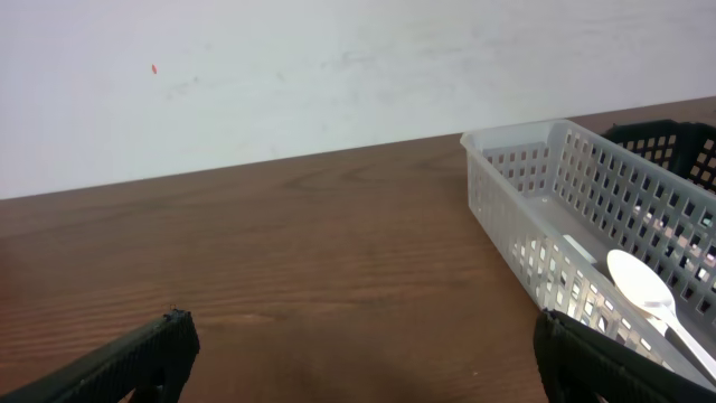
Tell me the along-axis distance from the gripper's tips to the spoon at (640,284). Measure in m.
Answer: 0.154
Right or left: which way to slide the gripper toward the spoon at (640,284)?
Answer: right
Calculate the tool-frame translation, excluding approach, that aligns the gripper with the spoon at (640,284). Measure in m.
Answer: right 0.219, down 0.109
